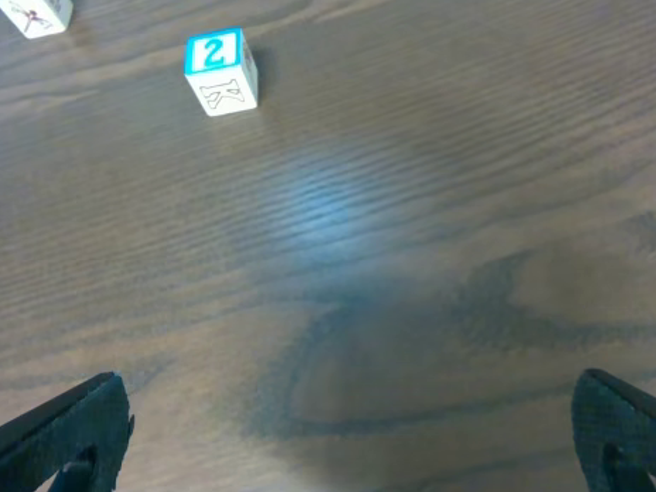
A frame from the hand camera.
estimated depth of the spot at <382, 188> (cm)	22
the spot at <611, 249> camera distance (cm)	18
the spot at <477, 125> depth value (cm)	22
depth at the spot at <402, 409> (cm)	17
